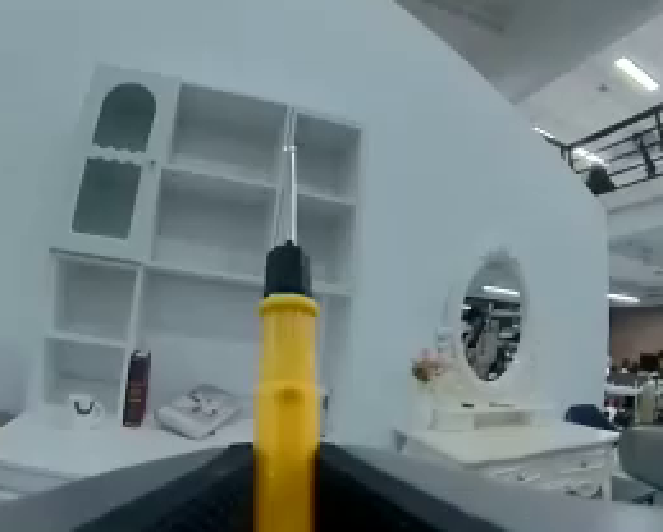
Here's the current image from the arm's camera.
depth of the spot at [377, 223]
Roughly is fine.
170 centimeters
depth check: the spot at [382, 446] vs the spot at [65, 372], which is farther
the spot at [382, 446]
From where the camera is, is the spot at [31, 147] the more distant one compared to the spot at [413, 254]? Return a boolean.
false
